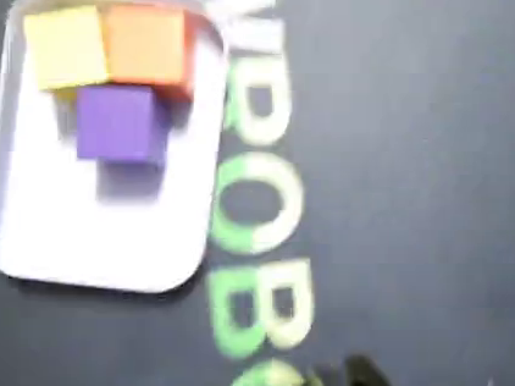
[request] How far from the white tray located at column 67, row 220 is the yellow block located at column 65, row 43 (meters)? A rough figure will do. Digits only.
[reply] 0.06
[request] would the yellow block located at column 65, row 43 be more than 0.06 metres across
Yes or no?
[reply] no
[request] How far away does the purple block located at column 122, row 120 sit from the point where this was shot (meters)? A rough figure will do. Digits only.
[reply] 0.14
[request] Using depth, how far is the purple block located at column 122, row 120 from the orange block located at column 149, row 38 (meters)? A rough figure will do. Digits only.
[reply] 0.03
